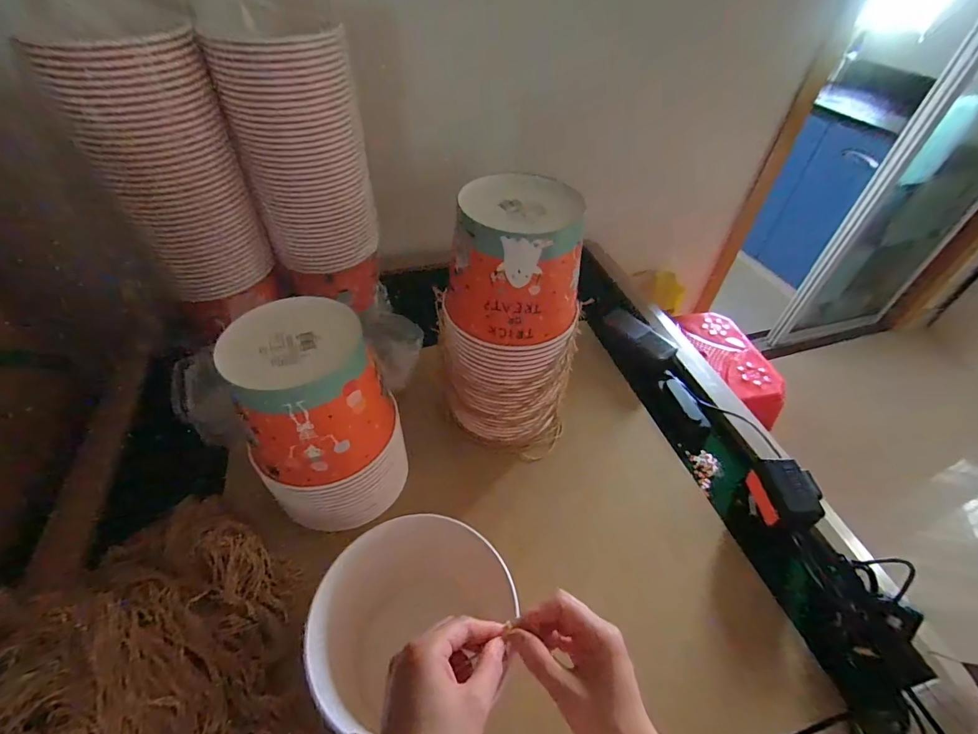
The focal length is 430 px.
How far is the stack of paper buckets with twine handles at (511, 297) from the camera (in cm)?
53.8
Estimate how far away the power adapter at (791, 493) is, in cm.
52.4
